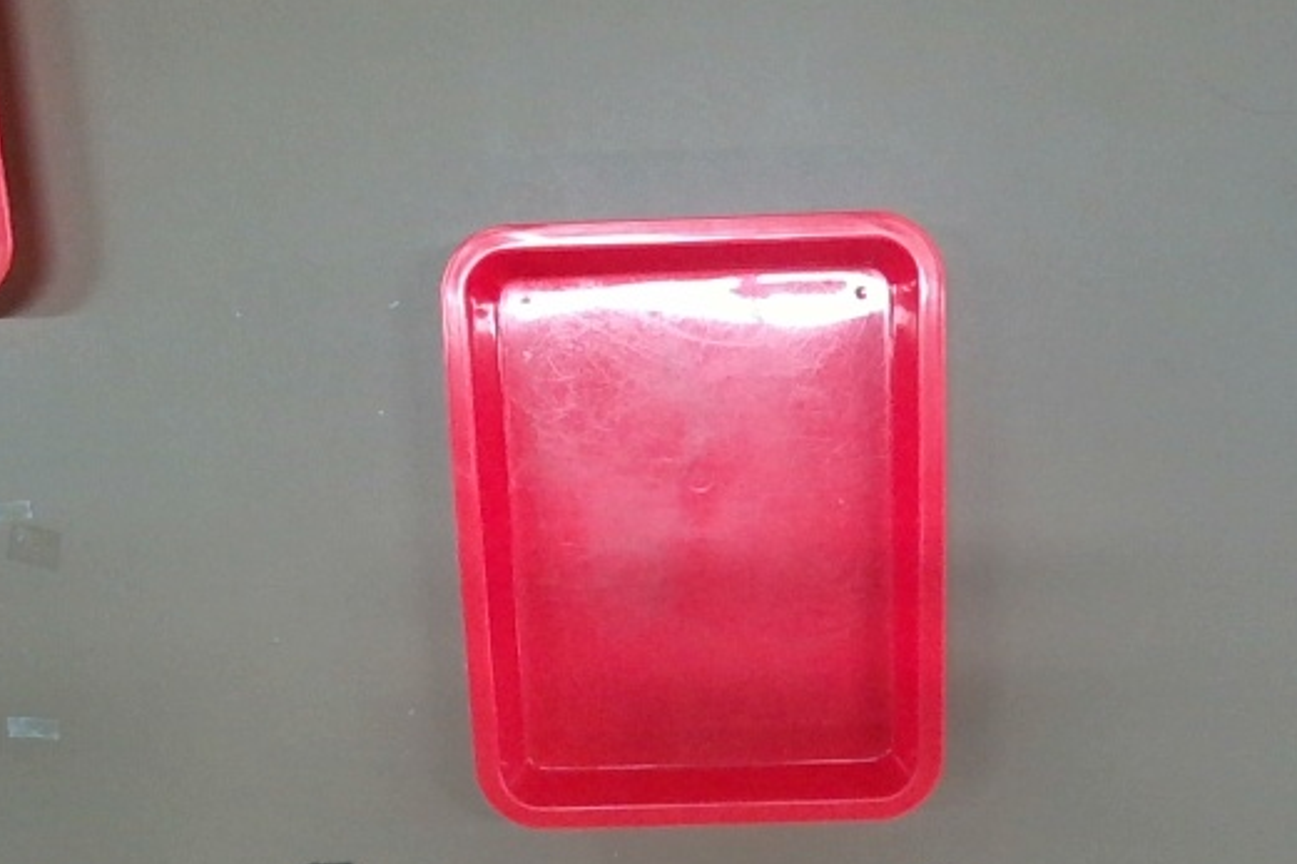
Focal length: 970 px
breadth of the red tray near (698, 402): 26.2 cm
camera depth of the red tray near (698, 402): 53.9 cm
